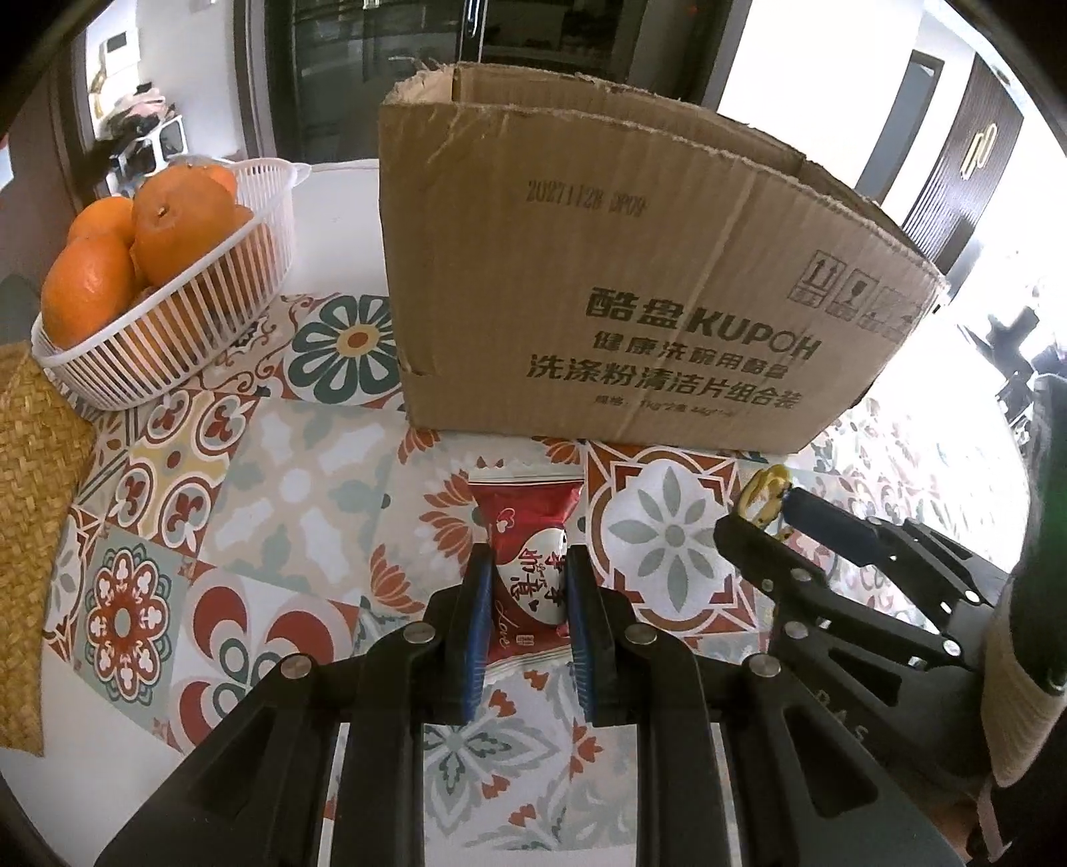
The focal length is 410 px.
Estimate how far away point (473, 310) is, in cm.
13.0
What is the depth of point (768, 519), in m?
0.159
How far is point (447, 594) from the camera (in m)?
0.096
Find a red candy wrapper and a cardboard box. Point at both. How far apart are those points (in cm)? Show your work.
Red candy wrapper: pixel (527, 504), depth ≈ 11.8 cm
Cardboard box: pixel (605, 260), depth ≈ 11.3 cm
Gap in the image plane ≈ 7.7 cm
Depth gap = 11.8 - 11.3 = 0.5 cm
Total distance = √(gap in the image plane² + depth gap²) = √(7.7² + 0.5²) = 7.7 cm
